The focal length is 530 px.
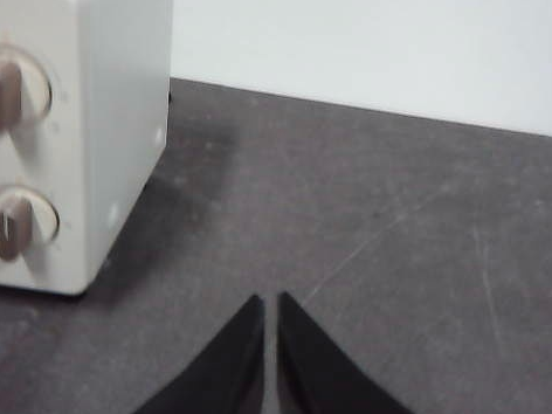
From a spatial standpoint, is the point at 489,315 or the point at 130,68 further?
the point at 489,315

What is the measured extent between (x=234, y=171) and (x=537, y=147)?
43.6cm

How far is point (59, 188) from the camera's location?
0.888 ft

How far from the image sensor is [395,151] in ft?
2.074

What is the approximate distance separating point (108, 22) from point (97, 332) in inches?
7.21

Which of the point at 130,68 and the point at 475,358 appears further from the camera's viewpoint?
the point at 475,358

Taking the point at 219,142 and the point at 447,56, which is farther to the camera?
the point at 447,56

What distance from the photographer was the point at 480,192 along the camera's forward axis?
574 millimetres

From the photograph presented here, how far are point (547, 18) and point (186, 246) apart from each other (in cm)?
56.8

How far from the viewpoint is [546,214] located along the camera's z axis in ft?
1.819

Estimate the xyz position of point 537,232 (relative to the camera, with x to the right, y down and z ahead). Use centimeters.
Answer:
(25.3, 2.4, 51.9)

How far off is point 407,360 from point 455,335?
0.049 meters

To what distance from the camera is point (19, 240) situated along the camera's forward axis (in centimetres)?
26.9

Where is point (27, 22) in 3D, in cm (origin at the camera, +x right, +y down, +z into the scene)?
(-10.8, -8.0, 22.5)

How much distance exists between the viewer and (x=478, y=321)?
393 mm

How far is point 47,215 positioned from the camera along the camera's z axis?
0.277 meters

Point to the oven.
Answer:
[26,92]

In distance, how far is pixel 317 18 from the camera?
69.1cm
